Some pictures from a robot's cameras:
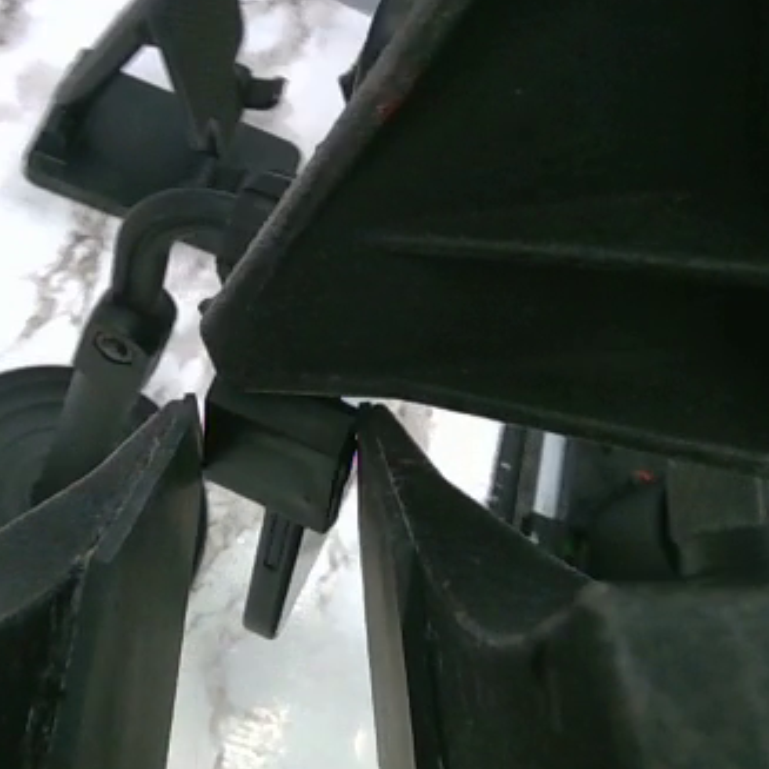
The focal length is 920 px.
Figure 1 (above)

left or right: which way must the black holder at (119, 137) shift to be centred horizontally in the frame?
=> Right
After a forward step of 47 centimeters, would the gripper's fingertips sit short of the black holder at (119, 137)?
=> No
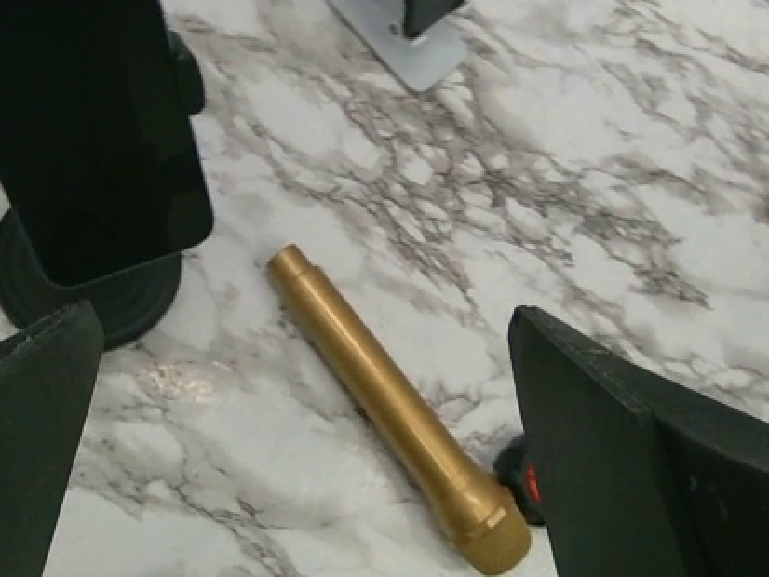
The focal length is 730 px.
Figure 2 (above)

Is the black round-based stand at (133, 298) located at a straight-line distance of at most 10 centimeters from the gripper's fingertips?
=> No
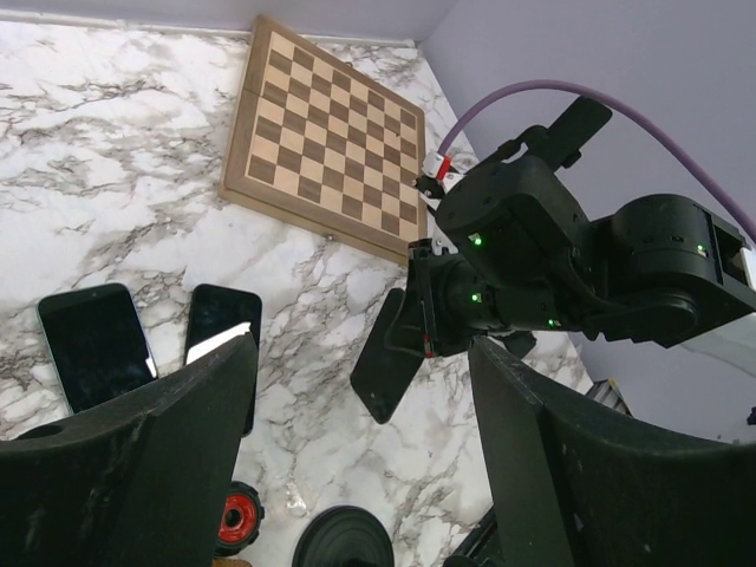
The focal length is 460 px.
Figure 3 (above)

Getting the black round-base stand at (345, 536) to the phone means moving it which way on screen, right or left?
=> Left
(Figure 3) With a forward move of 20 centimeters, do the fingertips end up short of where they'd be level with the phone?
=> No
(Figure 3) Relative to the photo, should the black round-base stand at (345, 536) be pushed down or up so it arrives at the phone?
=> Up
